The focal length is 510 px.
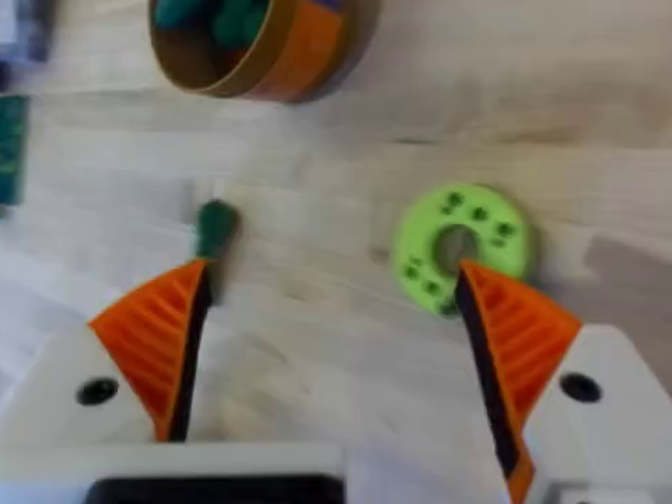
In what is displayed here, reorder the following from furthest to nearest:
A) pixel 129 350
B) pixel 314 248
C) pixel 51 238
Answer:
pixel 51 238 → pixel 314 248 → pixel 129 350

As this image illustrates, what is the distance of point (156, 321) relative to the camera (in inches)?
5.63

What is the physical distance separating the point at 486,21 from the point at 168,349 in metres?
0.306

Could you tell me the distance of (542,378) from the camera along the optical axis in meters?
0.125

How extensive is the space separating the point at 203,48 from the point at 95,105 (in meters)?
0.278

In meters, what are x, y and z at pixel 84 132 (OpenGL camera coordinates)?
(-0.318, 0.152, -0.639)

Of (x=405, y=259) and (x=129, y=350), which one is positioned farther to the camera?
(x=405, y=259)

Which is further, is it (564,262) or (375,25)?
(375,25)

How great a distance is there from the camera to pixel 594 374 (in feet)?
0.395

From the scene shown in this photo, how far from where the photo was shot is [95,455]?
97 mm

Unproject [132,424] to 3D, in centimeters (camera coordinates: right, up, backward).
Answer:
(-4.3, -3.7, -10.9)

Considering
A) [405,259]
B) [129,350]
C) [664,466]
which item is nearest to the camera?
[664,466]

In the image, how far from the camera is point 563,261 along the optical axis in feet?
1.043

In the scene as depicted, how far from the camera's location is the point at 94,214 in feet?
2.067

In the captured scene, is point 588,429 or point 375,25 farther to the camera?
point 375,25

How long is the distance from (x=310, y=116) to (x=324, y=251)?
11.4 centimetres

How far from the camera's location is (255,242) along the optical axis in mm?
468

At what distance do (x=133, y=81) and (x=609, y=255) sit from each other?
51.4cm

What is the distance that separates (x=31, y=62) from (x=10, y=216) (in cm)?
23.3

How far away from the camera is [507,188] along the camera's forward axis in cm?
33.5

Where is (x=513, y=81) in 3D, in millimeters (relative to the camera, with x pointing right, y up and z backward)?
(113, 109, -329)

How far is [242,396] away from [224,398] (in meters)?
0.025

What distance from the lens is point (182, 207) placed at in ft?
1.731
